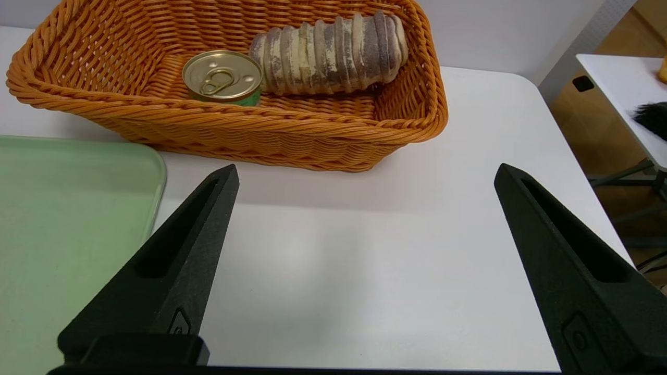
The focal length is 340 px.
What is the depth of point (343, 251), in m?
0.276
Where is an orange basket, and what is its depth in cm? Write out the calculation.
Location: (417, 120)
Endpoints: (7, 86), (443, 86)
Size in pixels = 443 − 7 = 436 px
Actual size ≈ 29.5 cm
Distance from the camera = focal length × actual size / size in pixels = 340 × 29.5 / 436 = 23.0 cm
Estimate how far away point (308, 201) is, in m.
0.301
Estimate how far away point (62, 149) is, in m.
0.286
